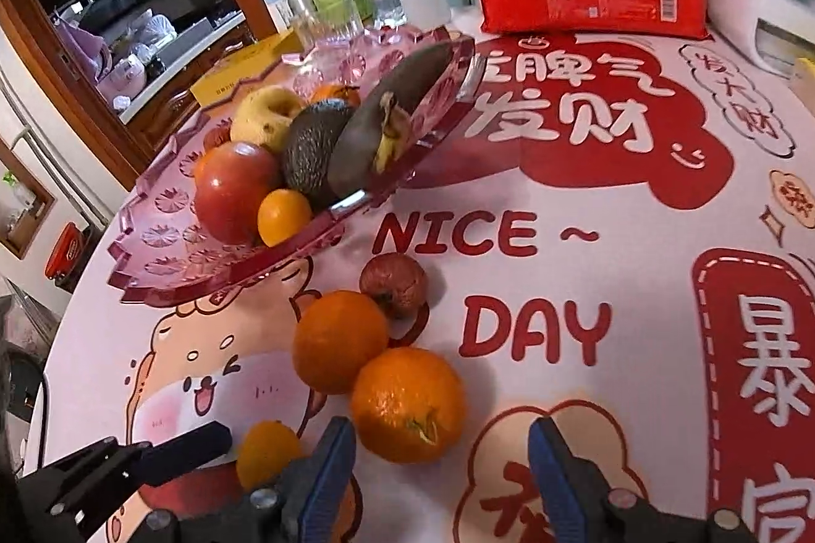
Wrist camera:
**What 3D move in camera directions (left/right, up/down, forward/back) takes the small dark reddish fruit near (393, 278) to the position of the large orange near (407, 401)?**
1.0 centimeters to the right / 4.7 centimeters down / 4.0 centimeters back

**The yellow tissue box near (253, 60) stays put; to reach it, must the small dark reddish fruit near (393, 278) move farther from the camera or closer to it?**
Farther

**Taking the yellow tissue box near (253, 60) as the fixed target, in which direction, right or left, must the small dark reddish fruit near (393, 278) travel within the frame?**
Left

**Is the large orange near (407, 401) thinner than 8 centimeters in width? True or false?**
True

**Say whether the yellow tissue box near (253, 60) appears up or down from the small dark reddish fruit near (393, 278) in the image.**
Up

